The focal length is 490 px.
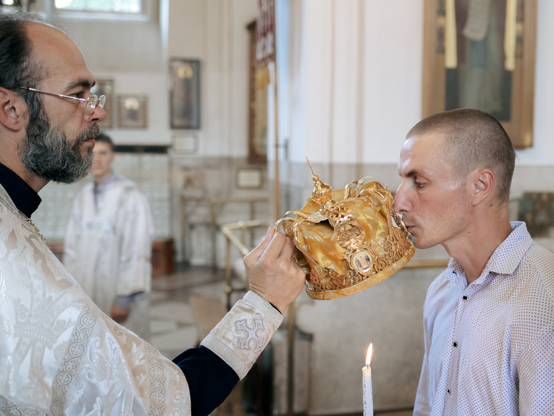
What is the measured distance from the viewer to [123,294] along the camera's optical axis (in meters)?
3.73

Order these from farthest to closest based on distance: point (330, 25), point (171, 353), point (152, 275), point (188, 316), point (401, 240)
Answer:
point (152, 275), point (188, 316), point (171, 353), point (330, 25), point (401, 240)

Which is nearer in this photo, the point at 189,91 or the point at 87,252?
the point at 87,252

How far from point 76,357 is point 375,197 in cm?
86

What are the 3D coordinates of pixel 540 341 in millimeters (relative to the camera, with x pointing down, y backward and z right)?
(332, -1221, 656)

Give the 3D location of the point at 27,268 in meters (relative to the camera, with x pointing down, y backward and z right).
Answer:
(0.14, -1.15, -0.58)

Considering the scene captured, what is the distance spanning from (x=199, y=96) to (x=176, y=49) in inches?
37.4

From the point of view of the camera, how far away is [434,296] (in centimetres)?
171

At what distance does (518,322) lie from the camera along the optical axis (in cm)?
128

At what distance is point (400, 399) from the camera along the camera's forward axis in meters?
3.55

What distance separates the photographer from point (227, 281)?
15.3 ft

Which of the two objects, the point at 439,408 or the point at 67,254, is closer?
the point at 439,408

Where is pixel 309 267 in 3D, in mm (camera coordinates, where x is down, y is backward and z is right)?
(172, -1432, 94)

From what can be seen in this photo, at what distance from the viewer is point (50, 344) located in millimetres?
1124

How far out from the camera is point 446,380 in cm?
147

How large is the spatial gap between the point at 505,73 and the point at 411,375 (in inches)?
88.6

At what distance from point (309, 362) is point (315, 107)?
178 centimetres

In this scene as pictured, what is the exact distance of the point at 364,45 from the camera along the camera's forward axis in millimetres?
3337

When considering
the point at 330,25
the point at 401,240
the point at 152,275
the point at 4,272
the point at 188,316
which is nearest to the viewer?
the point at 4,272

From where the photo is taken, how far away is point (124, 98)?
951 cm

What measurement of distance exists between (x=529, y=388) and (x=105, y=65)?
9918 mm

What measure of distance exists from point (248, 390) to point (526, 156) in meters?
2.73

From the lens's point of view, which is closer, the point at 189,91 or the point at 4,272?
the point at 4,272
